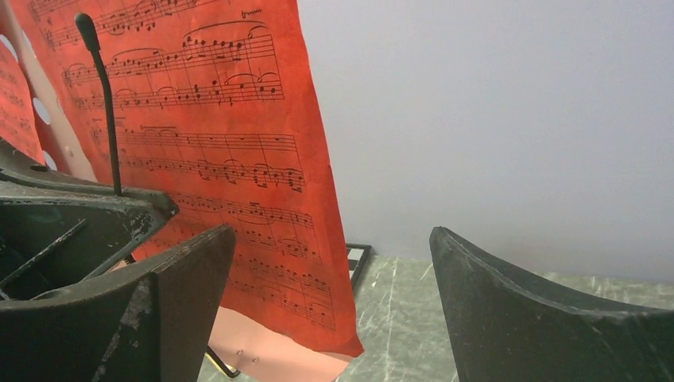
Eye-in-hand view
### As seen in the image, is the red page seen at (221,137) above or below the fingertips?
In the image, the red page seen at (221,137) is above the fingertips.

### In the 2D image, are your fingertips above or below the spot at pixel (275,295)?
In the 2D image, the fingertips are above the spot at pixel (275,295).

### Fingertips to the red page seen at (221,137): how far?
Distance is 0.069 m.

